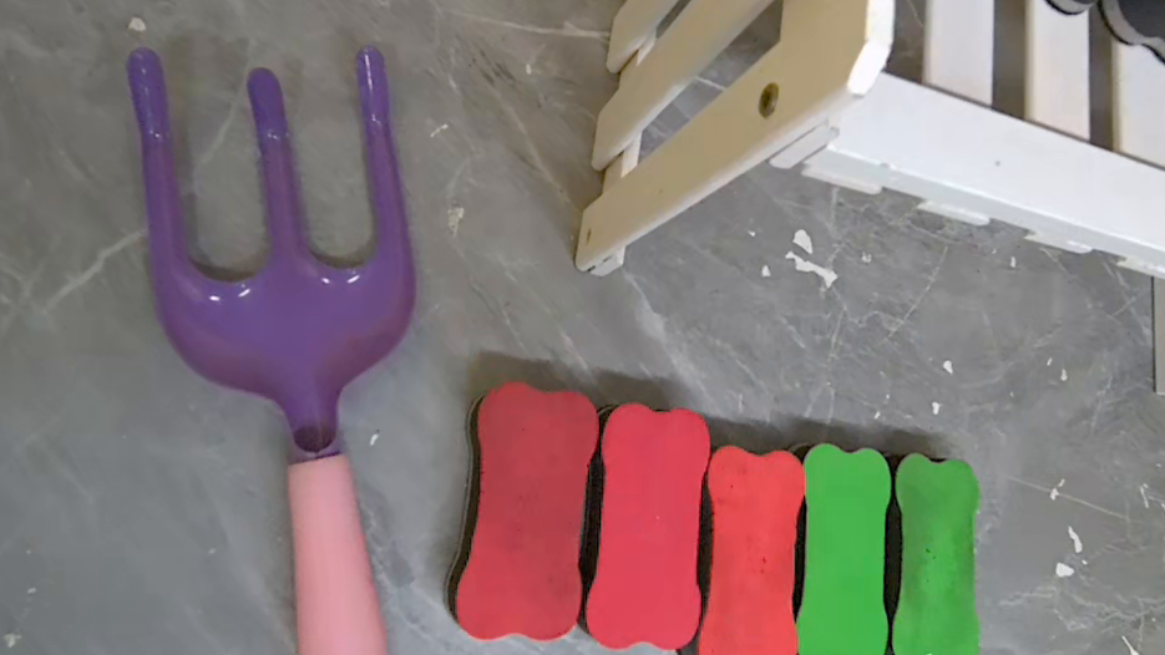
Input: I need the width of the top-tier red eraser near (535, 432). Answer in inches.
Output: 1.4 inches
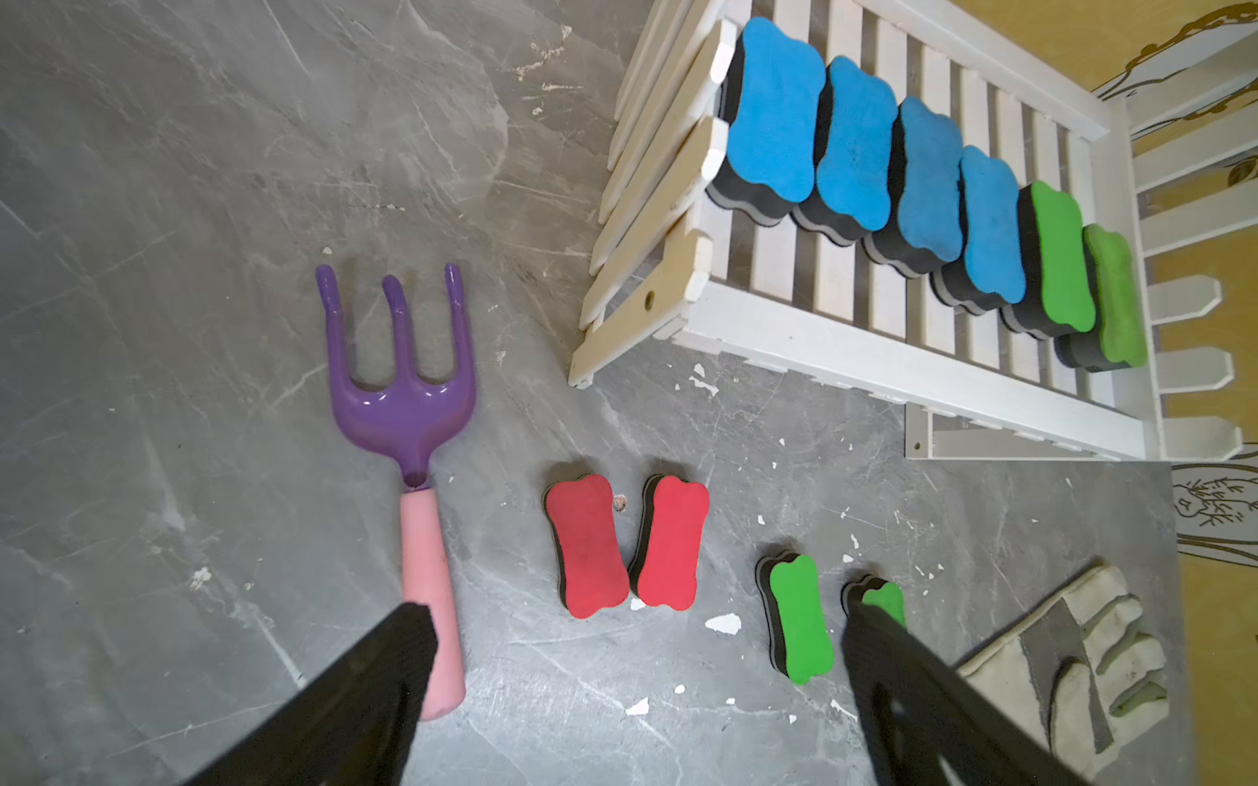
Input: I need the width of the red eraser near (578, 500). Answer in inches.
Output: 1.3 inches
